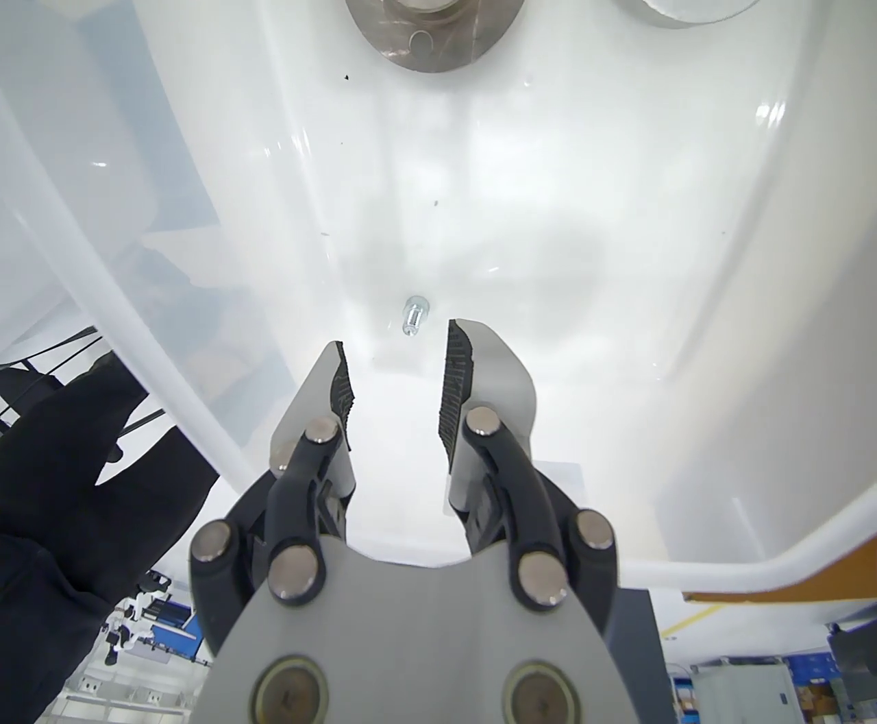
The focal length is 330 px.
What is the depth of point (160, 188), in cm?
14.6
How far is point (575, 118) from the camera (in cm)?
10.8
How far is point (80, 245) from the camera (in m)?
0.06
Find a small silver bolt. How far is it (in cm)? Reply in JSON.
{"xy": [414, 317], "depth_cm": 16.1}
